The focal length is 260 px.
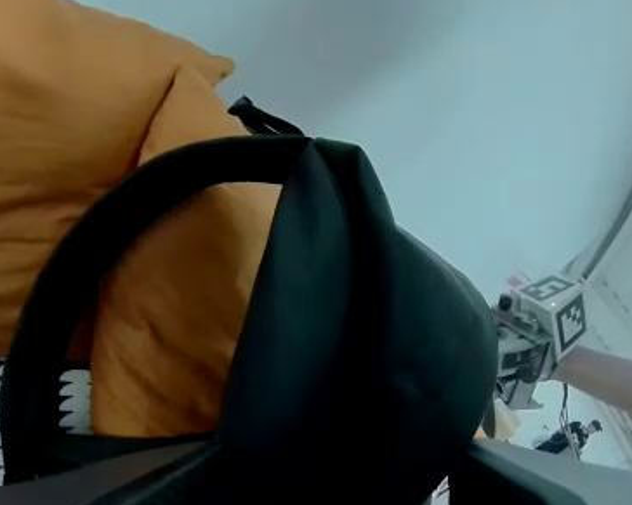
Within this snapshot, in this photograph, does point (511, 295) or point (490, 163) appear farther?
point (490, 163)

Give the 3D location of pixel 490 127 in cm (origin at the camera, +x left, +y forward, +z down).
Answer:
(-46.0, 62.9, -36.6)

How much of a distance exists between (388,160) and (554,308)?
0.47m

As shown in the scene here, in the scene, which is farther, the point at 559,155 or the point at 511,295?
the point at 559,155

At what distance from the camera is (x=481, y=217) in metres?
0.91

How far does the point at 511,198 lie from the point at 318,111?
86.3 centimetres

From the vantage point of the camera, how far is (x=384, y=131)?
0.54m

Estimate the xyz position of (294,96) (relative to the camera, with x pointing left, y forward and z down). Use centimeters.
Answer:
(3.9, 43.3, -26.4)

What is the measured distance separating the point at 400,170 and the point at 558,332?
50.2 cm

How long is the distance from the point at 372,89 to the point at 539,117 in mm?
626

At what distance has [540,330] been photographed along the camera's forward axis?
0.23 m

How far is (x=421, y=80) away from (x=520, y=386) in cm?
57.1

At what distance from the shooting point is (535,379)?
0.23 m

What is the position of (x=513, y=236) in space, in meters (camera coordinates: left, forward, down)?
(-0.973, 1.132, -0.122)

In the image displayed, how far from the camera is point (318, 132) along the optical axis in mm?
492

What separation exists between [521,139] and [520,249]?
84.8cm

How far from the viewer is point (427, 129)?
57.2 centimetres

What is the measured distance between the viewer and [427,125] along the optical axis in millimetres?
568

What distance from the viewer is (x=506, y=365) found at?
222 millimetres

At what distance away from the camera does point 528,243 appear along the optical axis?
4.246 feet
